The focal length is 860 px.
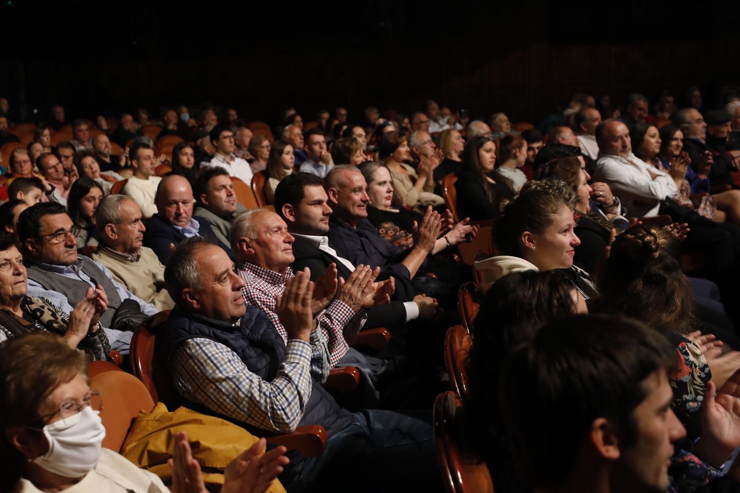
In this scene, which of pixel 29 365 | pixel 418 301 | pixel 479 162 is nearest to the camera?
pixel 29 365

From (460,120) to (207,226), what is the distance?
7555 millimetres

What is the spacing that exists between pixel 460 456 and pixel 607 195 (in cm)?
333

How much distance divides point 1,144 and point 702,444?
31.9 ft

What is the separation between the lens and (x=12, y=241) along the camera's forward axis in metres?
2.62

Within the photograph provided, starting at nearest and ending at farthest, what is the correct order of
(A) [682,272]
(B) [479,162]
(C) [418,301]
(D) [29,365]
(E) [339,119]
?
1. (D) [29,365]
2. (A) [682,272]
3. (C) [418,301]
4. (B) [479,162]
5. (E) [339,119]

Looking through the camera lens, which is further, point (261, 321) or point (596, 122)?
point (596, 122)

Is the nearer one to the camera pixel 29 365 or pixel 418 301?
pixel 29 365

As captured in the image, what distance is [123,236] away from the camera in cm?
362

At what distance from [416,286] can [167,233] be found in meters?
1.22

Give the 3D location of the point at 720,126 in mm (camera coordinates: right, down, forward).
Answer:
(2716, -931, 6902)

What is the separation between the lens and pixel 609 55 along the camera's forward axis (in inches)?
514

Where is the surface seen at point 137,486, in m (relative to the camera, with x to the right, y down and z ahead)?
(-0.44, 0.45, 1.57)

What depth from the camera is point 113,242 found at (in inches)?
143

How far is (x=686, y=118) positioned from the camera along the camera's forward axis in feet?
22.3

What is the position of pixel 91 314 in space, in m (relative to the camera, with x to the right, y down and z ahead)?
(-0.81, 0.20, 2.43)

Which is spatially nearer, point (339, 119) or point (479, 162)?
point (479, 162)

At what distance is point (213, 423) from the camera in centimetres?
195

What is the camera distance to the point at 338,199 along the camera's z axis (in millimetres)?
3966

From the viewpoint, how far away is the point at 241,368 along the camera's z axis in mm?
2083

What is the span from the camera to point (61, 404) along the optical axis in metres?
1.42

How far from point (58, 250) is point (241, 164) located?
432 cm

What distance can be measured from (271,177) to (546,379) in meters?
5.28
